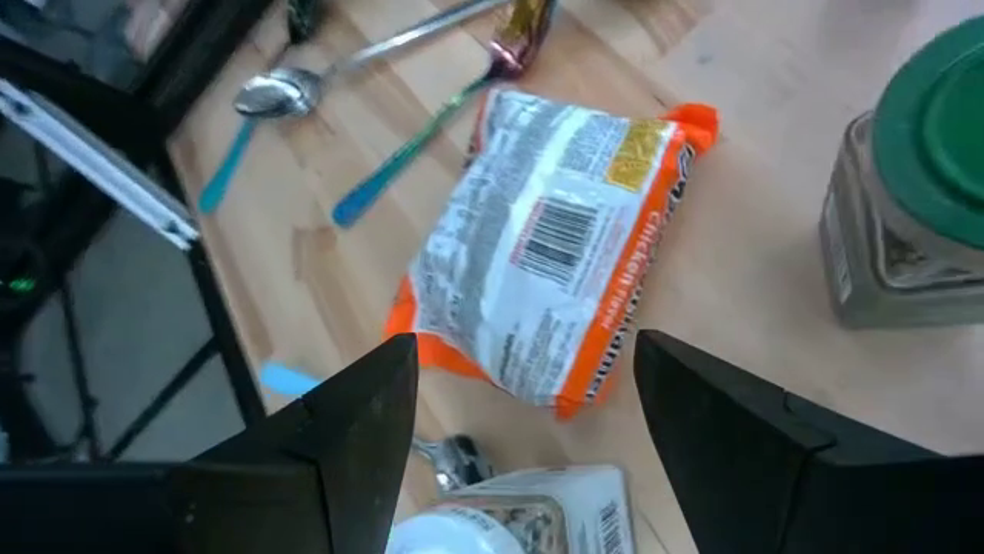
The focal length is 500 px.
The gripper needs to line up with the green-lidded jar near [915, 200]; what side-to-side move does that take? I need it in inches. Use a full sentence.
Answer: Seen from the wrist camera, the green-lidded jar near [915, 200] is offset from the fingertips by 2.5 inches to the right.
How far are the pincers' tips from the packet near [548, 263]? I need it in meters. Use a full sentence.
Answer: The gap from the gripper tips to the packet near [548, 263] is around 0.086 meters.
